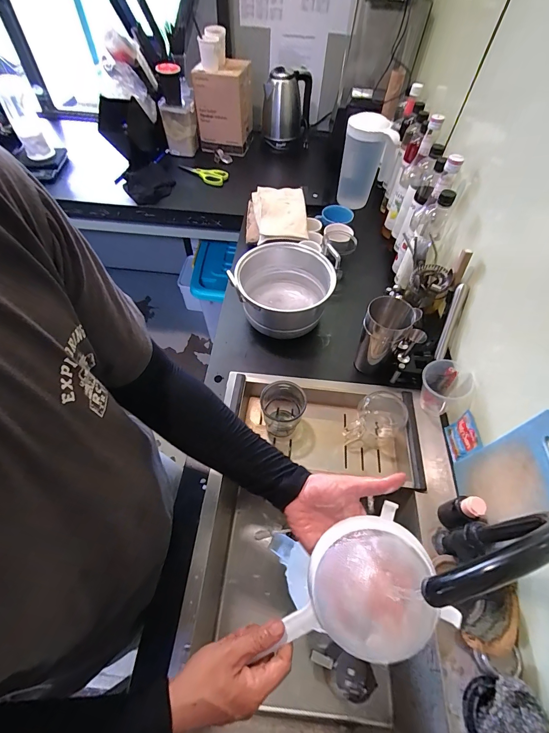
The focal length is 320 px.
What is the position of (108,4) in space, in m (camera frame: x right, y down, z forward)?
(-0.507, -1.107, 0.988)

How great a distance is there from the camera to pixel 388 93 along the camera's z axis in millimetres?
1029

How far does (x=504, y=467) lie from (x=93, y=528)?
0.56m

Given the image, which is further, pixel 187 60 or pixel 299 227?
pixel 187 60

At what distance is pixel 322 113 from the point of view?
53.67 inches

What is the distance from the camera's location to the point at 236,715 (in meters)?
0.32

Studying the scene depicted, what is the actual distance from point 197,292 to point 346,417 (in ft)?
3.39

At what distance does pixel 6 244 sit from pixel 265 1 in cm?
144.5

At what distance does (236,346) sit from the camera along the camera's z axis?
77.8 centimetres

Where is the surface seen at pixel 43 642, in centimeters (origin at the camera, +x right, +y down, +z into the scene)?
(-18.6, 22.2, 26.0)

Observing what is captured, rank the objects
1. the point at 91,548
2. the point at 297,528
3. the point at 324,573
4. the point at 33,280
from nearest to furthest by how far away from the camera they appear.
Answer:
1. the point at 33,280
2. the point at 91,548
3. the point at 324,573
4. the point at 297,528

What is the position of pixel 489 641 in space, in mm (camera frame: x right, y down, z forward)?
(281, 359, 421)

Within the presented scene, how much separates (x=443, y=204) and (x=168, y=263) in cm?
168.7

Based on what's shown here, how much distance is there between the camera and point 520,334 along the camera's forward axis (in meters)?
0.95

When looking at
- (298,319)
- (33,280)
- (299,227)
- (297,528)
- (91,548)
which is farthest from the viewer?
(299,227)

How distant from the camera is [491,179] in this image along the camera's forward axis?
0.72 metres

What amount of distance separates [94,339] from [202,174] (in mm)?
1104

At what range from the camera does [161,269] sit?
200.5cm

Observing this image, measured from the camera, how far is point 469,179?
28.71 inches

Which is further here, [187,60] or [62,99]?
[62,99]

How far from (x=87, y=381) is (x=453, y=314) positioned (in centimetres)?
67.8

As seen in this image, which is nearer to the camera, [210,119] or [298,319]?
[298,319]

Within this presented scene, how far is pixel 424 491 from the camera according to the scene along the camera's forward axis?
582mm
